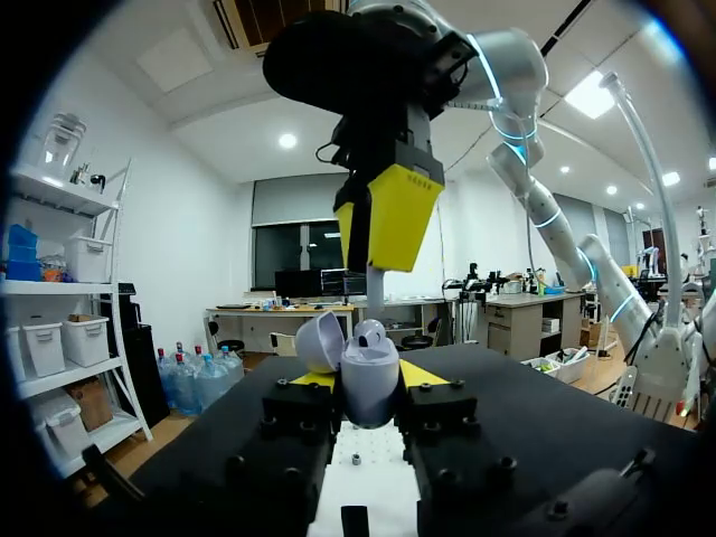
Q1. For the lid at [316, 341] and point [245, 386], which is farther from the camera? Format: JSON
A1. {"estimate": "point [245, 386]"}

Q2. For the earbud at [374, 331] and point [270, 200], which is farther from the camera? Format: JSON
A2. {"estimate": "point [270, 200]"}

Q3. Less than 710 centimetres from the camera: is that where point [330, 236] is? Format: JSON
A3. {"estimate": true}

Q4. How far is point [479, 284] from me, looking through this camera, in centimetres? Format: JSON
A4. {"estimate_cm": 190.6}

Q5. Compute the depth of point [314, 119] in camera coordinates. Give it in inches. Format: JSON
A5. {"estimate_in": 70.3}

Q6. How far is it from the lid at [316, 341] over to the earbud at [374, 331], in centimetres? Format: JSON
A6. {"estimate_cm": 2.5}

